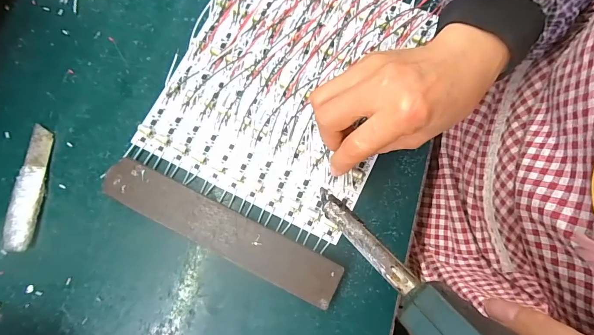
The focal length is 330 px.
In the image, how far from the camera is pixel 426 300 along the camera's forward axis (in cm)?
16.0

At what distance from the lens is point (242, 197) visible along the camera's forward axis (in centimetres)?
27.5

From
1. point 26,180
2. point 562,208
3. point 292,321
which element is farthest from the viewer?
point 26,180

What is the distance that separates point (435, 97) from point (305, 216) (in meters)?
0.133

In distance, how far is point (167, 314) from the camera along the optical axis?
25.7 cm

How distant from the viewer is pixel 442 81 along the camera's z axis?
8.19 inches

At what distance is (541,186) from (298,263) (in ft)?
0.609

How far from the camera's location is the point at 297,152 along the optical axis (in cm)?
28.1

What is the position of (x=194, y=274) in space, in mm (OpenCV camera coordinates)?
(-82, 86, 264)

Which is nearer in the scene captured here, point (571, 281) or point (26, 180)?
point (571, 281)

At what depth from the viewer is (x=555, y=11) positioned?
23.9 centimetres

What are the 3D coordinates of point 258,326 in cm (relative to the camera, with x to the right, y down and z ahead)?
(-3.0, 12.3, 25.3)

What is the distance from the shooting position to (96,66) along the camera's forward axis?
0.312 m

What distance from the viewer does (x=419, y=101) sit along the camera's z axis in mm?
195

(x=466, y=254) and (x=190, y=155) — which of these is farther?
(x=466, y=254)

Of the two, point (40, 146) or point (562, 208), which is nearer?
point (562, 208)

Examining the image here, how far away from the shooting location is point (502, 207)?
298 millimetres

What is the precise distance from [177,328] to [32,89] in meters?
0.251

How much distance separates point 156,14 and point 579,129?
14.16 inches

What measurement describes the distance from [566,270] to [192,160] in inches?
11.58

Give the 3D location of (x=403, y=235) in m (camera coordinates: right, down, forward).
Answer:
(0.087, 0.056, 0.265)

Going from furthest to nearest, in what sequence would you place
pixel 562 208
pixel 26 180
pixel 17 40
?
pixel 17 40 > pixel 26 180 > pixel 562 208

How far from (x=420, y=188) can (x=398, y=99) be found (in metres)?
0.108
